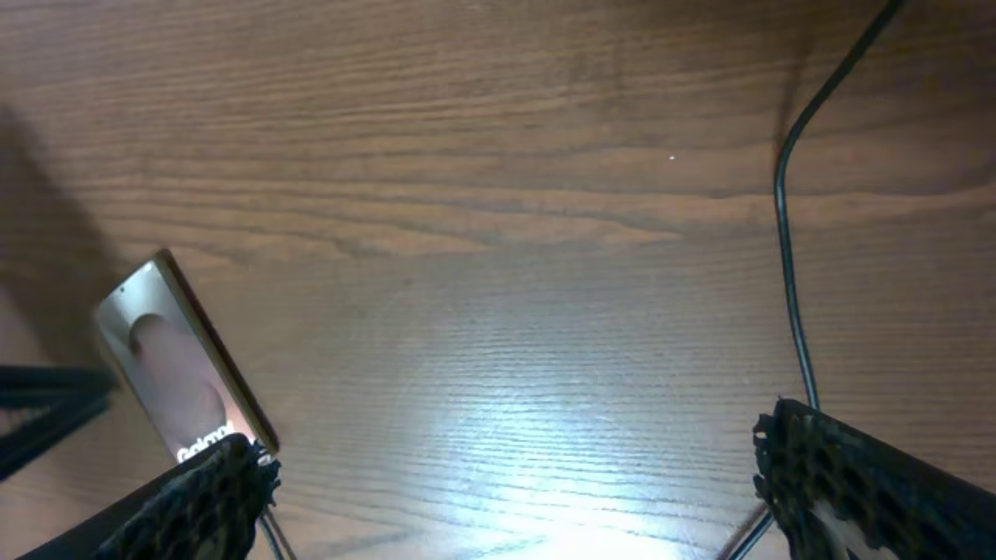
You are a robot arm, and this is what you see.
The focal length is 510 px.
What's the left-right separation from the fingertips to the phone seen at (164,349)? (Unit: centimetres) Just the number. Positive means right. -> -23.2
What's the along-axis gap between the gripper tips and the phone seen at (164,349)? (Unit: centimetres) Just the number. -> 22.4
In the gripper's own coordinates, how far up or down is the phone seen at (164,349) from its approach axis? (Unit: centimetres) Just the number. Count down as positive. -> 12.0
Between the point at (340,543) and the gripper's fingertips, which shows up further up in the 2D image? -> the gripper's fingertips
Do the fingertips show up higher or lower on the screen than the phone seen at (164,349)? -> lower
